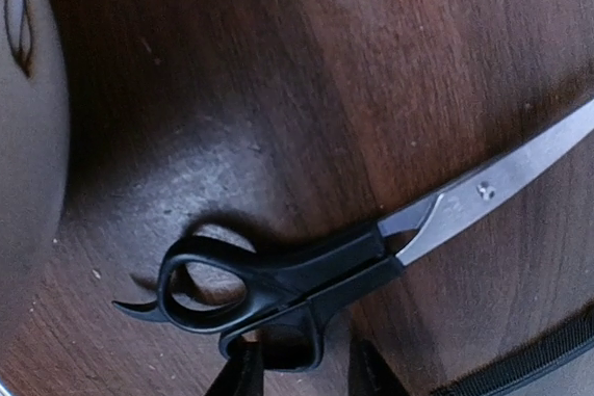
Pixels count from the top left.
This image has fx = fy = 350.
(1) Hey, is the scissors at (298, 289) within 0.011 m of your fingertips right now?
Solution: No.
